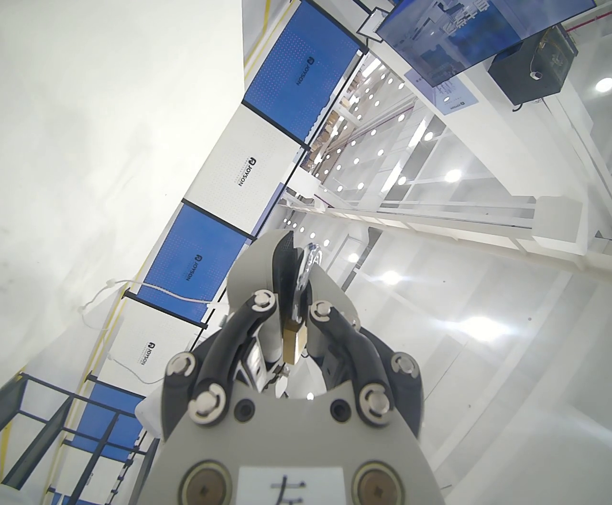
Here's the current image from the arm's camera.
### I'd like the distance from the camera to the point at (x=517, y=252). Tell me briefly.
In camera coordinates, the point at (x=517, y=252) has a depth of 3238 mm.

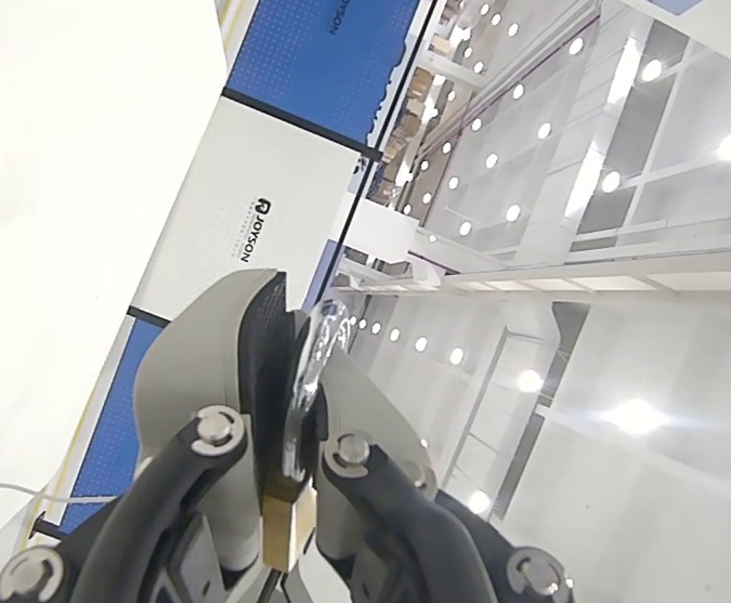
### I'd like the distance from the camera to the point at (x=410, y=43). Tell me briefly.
In camera coordinates, the point at (x=410, y=43) has a depth of 3397 mm.

